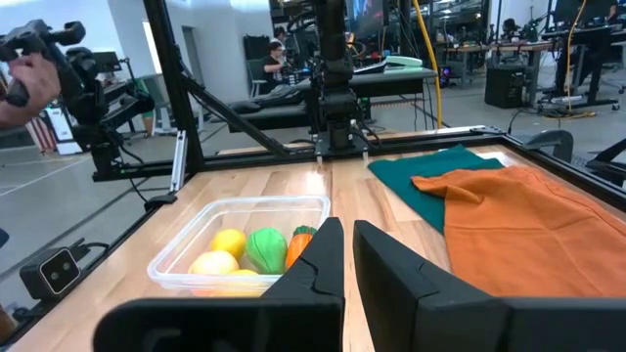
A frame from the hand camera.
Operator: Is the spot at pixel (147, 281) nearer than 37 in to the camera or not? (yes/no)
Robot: yes
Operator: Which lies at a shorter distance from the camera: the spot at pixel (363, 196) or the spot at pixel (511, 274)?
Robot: Pretty sure it's the spot at pixel (511, 274).
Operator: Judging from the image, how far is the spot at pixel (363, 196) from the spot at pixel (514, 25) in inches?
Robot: Estimated: 192.8 in.
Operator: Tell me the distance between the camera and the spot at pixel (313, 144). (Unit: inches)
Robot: Looks like 33.9 in.
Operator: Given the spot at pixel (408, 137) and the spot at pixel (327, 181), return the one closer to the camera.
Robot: The nearer one is the spot at pixel (327, 181).
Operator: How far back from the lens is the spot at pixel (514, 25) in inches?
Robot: Around 163.8 in.
